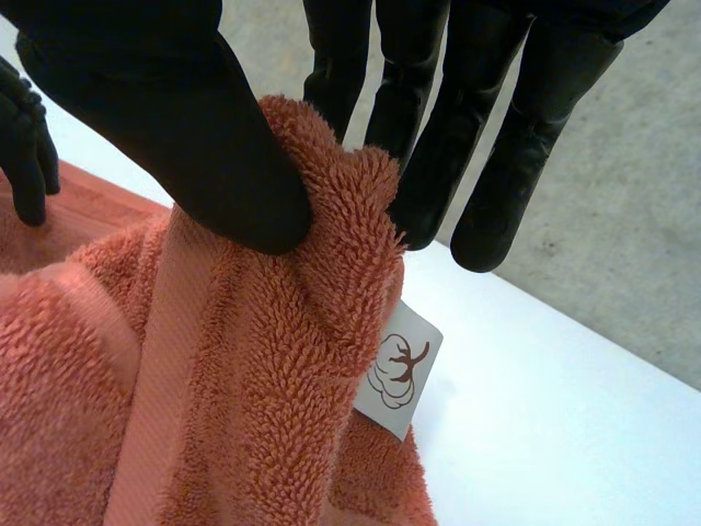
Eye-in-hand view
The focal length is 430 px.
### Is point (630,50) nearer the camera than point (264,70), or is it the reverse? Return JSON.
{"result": "point (630,50)"}

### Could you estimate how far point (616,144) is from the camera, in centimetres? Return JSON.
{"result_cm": 54.5}

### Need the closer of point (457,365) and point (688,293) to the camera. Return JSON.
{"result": "point (457,365)"}

